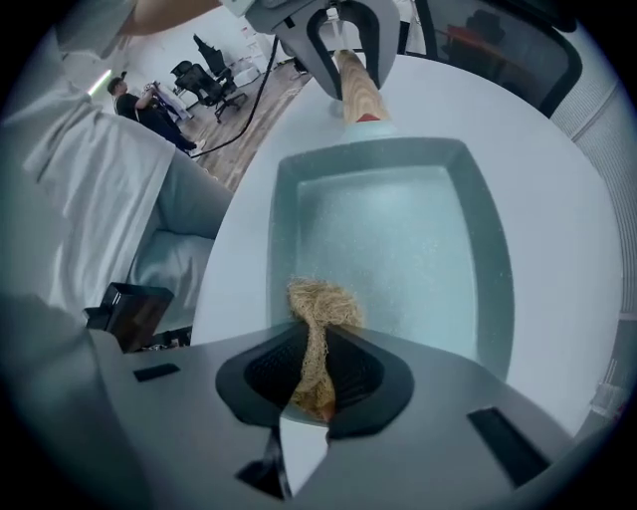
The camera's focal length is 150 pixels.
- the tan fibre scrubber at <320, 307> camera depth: 4.5 in
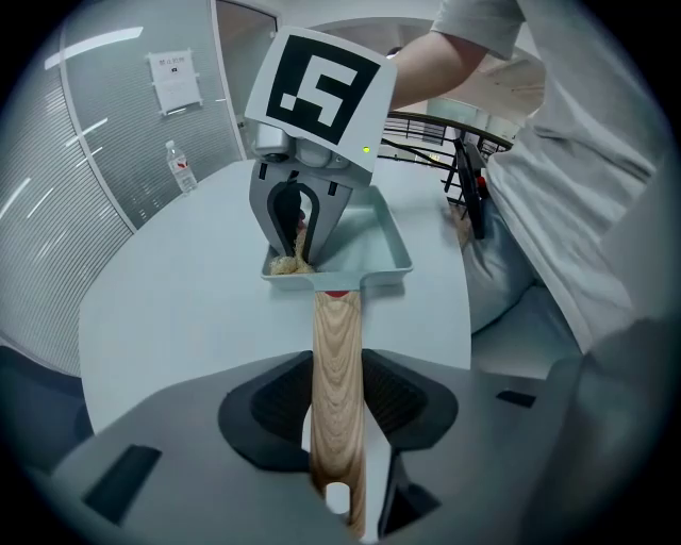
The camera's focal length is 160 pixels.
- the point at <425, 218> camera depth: 10.2 in
